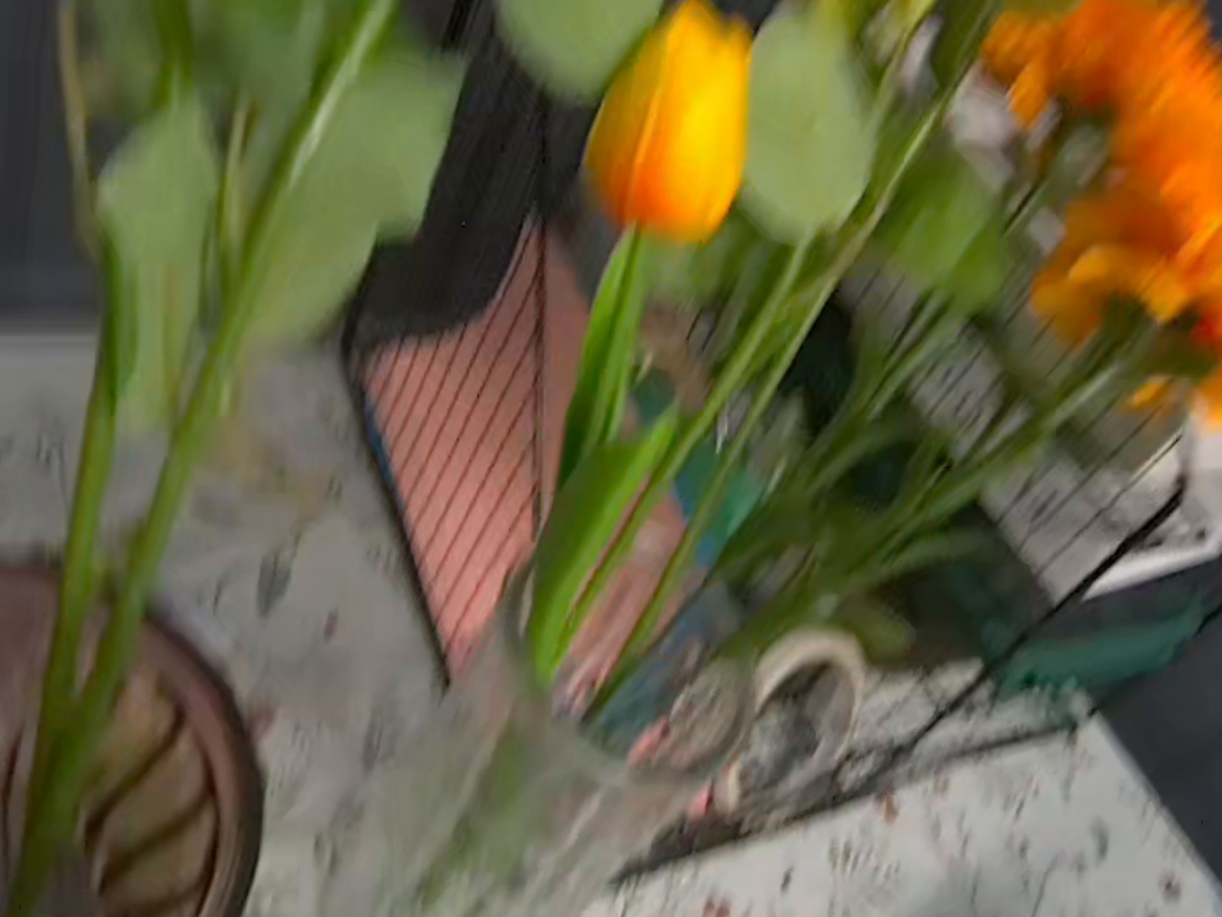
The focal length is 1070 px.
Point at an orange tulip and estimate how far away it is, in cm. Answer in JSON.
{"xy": [667, 141], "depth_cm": 23.3}
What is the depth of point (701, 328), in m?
0.279
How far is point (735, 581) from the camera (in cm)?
31.0
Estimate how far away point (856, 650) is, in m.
0.494
